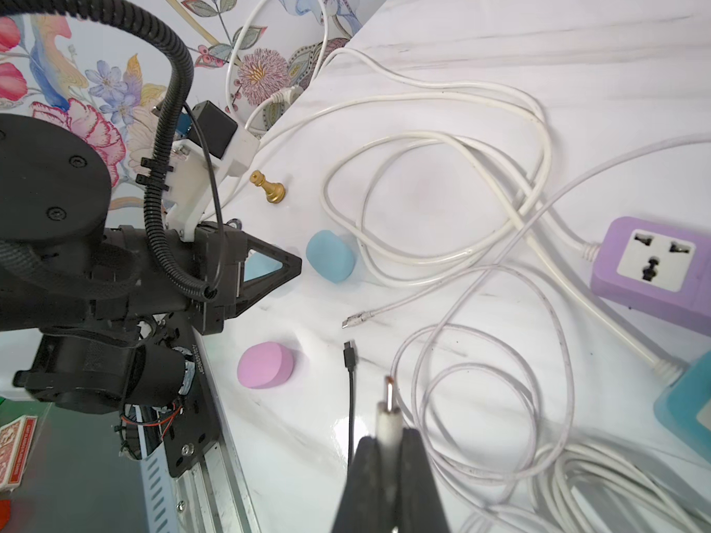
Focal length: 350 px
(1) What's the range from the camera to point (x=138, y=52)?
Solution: around 49.8 cm
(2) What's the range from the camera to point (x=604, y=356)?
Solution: around 23.4 cm
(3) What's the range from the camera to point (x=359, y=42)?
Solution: around 53.9 cm
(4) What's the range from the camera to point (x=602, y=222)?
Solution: around 26.7 cm
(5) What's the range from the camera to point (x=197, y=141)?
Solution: around 23.4 cm
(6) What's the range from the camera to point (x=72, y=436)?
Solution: around 52.3 cm
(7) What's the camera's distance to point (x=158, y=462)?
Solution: around 41.5 cm
